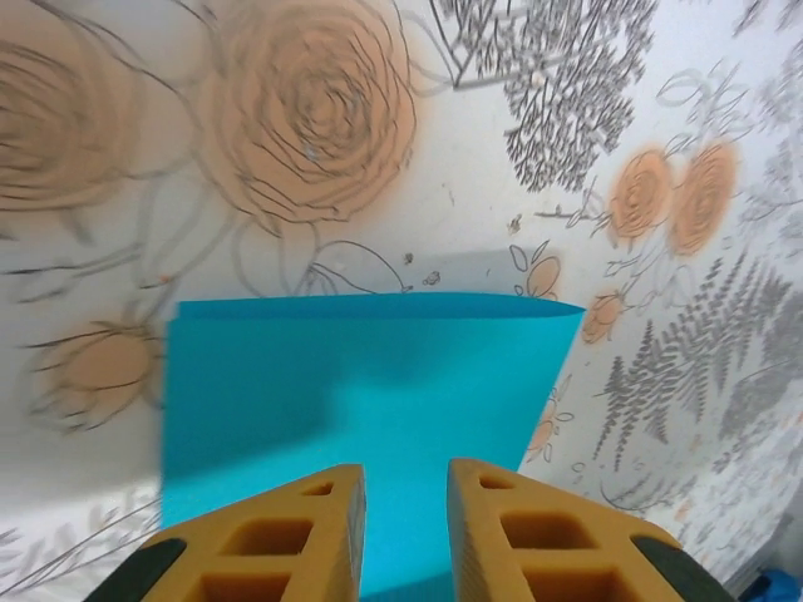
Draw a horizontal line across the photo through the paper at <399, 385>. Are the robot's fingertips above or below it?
below
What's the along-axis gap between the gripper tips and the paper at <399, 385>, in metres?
0.023 m
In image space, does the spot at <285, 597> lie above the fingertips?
no
